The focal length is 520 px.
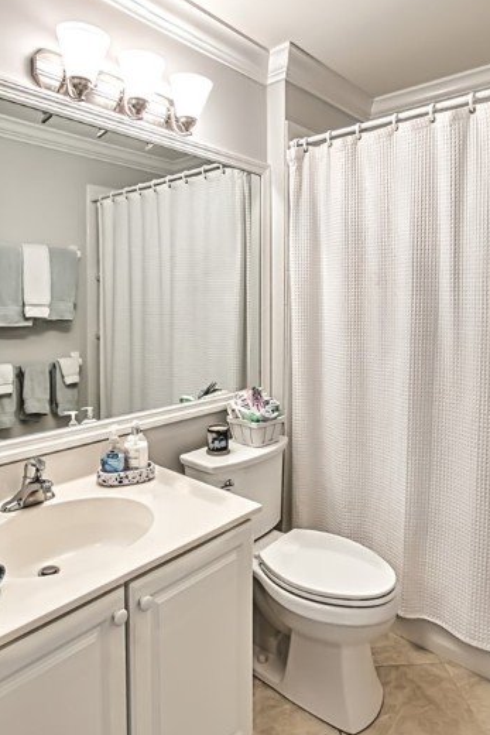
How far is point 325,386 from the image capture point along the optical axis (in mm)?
2207

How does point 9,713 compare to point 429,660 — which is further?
point 429,660

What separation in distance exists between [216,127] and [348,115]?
2.95ft

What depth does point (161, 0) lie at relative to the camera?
1.73 meters

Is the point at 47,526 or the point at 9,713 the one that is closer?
the point at 9,713

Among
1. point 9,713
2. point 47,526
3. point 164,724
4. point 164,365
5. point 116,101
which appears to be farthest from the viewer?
point 164,365

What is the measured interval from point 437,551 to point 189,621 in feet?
3.78

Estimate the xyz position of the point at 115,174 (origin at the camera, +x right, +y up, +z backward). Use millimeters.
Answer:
(-431, 632, -1730)

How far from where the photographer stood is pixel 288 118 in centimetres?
226

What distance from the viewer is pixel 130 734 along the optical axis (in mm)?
1060

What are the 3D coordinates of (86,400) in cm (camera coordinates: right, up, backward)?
(-51, -11, -164)

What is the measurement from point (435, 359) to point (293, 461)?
765 mm

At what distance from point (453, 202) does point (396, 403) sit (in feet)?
2.43

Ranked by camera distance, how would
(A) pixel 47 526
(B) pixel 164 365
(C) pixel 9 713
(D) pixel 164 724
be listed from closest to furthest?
1. (C) pixel 9 713
2. (D) pixel 164 724
3. (A) pixel 47 526
4. (B) pixel 164 365

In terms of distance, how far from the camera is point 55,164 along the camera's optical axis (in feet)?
5.07

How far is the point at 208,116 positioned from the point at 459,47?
1.08 meters

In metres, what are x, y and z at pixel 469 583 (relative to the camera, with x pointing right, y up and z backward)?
(0.81, -0.78, -1.86)

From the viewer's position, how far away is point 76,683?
3.13 ft

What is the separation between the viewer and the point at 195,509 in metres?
1.35

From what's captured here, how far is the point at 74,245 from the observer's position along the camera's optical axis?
1.61 meters

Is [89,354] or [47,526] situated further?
[89,354]

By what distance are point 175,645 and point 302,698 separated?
32.0 inches

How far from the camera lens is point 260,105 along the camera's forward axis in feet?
7.35
